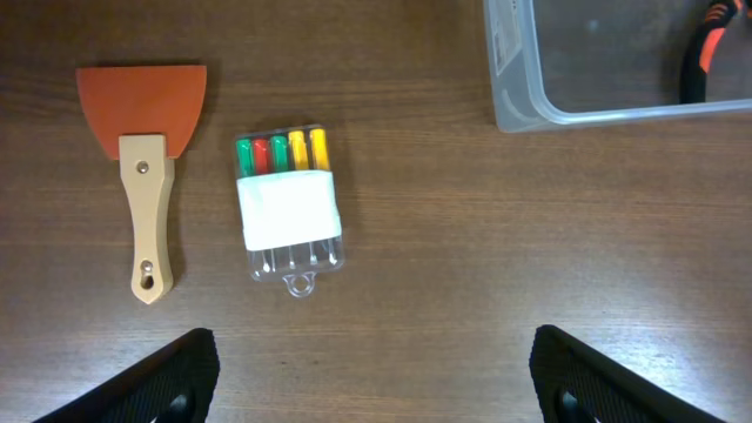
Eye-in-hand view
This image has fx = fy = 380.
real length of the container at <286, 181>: 13.2 cm
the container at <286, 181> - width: 6.9 cm
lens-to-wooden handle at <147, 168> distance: 28.9 cm
